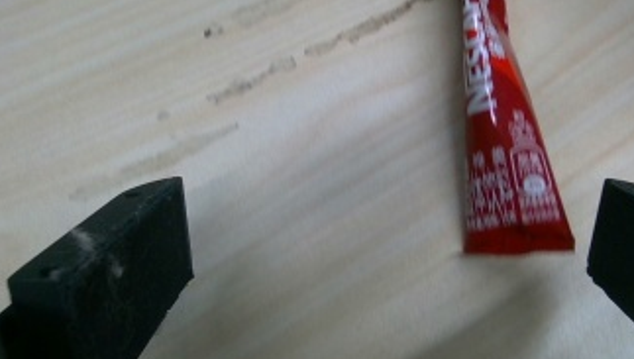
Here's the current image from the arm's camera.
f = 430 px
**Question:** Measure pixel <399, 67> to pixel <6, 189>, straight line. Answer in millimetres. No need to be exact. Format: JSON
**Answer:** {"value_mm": 117}

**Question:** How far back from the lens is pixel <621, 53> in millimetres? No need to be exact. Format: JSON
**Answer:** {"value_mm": 126}

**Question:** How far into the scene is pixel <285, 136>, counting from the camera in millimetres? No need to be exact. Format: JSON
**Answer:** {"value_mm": 123}

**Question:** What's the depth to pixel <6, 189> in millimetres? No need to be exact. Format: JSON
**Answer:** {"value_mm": 124}

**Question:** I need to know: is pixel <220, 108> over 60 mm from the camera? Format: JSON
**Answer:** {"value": true}

